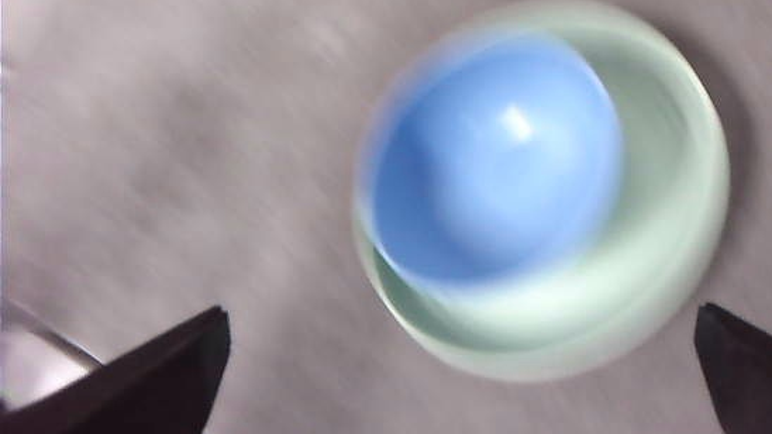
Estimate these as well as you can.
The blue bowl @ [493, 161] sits 236 mm from the gripper's fingertips.
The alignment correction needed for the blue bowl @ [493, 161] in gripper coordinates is 17 mm to the right and 51 mm down.
